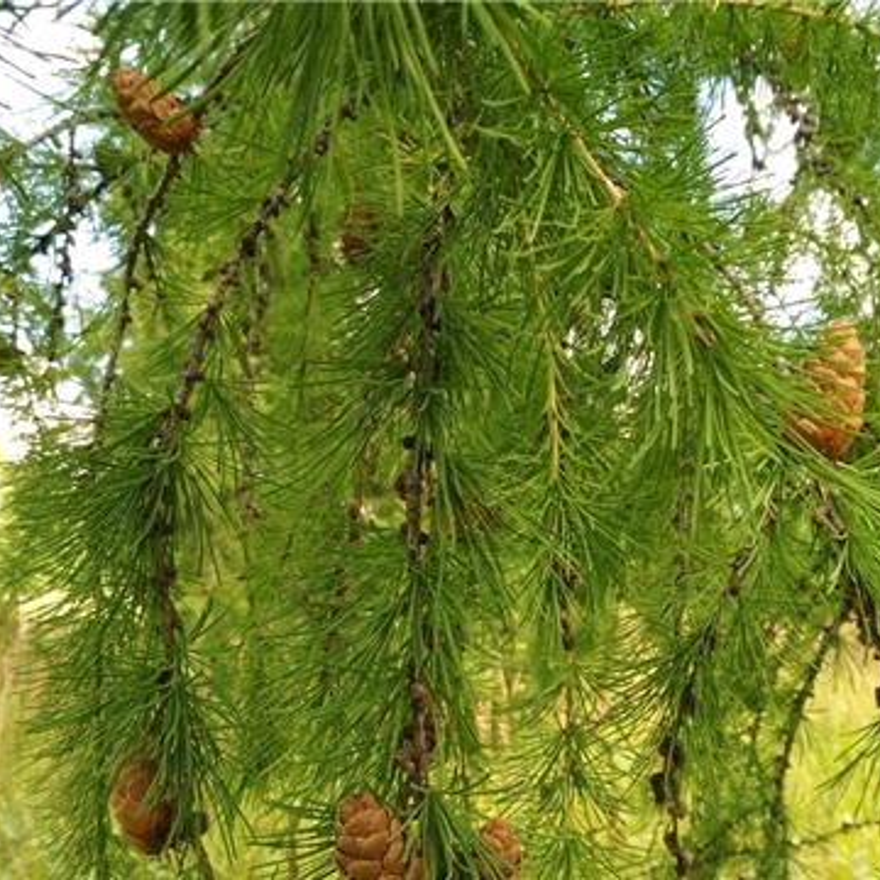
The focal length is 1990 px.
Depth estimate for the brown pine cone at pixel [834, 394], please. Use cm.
50.2 cm.
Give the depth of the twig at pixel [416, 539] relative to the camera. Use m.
0.520 m.
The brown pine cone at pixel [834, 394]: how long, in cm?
3.4 cm.
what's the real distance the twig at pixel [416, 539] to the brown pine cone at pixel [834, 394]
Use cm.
11.5 cm.
